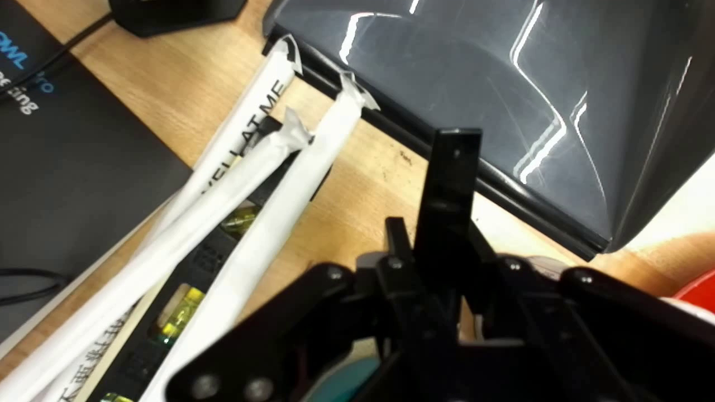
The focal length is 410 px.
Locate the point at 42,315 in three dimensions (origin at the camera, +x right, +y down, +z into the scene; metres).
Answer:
(-0.147, 0.053, 0.192)

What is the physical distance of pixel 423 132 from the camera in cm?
22.4

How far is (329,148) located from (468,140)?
0.074 metres

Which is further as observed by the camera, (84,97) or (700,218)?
(700,218)

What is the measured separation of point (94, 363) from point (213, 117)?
132 mm

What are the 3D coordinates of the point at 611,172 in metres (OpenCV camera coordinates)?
(0.148, -0.016, 0.238)

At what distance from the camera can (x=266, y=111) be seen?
20.4 centimetres

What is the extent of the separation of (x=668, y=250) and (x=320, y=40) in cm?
24.9

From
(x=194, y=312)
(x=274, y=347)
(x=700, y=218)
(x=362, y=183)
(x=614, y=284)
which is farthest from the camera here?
(x=700, y=218)

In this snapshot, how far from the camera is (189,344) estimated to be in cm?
18.4

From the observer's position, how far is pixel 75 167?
191 mm

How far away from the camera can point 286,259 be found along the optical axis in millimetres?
221

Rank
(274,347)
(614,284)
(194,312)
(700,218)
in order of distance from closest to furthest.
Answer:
(274,347), (614,284), (194,312), (700,218)

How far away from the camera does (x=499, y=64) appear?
22.3cm

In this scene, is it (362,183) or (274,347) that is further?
(362,183)

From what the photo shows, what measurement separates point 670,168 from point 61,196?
1.014 ft

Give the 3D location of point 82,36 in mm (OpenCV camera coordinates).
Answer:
(-125, -75, 187)

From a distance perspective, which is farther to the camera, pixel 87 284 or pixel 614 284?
pixel 87 284

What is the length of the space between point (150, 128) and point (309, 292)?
0.487 feet

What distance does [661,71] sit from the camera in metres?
0.239

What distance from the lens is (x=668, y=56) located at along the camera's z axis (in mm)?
240

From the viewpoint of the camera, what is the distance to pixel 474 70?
22.1 cm

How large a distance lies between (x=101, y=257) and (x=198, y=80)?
97 mm
